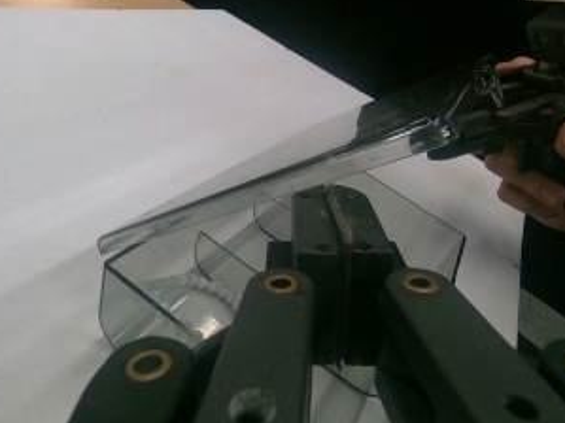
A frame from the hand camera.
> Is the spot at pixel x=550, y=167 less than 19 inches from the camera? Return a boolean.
True
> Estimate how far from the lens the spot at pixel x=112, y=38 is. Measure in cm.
It's roughly 40.5 centimetres from the lens.
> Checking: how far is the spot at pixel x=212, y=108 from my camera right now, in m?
0.376 metres.
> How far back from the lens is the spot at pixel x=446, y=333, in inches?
That's 2.4 inches.
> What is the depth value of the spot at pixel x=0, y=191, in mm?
Close to 214 millimetres.
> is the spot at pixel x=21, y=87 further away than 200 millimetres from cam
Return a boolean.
True
